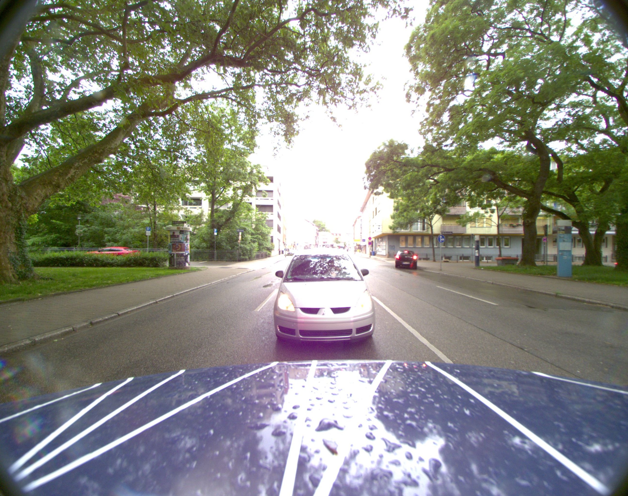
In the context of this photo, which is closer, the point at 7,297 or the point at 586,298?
the point at 7,297

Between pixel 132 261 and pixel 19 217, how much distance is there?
32.9ft

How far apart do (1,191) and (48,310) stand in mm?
4487

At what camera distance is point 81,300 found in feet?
22.5

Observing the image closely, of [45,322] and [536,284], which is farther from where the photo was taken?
[536,284]

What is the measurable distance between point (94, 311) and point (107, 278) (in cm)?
476

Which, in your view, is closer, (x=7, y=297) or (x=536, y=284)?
(x=7, y=297)

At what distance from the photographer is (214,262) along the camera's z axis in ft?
73.3

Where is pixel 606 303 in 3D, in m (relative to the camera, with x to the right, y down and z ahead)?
(8.79, 1.60, 6.66)

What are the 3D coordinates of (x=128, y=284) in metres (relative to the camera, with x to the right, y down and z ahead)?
(-7.78, 1.43, 9.18)

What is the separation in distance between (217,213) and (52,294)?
21.3 metres

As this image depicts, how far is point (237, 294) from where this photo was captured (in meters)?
8.26

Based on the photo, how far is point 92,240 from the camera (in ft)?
80.3

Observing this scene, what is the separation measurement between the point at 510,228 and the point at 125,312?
44352mm

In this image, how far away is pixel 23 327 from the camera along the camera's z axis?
4621 millimetres

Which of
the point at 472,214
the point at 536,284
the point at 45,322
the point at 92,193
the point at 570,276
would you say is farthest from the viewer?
the point at 472,214

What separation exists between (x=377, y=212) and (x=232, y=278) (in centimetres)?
3319

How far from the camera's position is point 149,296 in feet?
25.3

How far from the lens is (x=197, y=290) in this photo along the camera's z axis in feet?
29.4

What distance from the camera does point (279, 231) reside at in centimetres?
5545

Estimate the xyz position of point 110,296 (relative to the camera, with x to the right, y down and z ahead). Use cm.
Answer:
(-688, 153, 741)

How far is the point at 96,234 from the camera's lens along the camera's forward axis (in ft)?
85.2

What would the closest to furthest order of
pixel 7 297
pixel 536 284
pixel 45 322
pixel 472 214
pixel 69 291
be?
pixel 45 322 < pixel 7 297 < pixel 69 291 < pixel 536 284 < pixel 472 214
